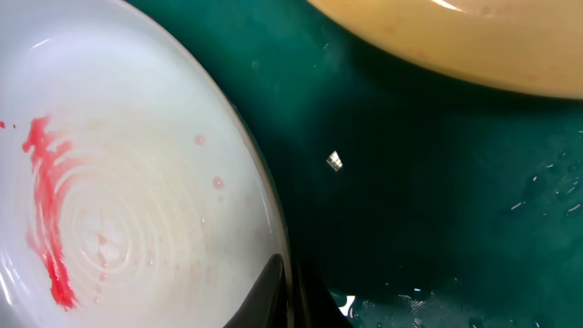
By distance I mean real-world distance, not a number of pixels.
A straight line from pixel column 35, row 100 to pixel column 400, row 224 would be 5.9 inches long.
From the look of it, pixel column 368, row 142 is 3.5 inches from the camera.
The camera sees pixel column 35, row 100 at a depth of 4.8 inches.
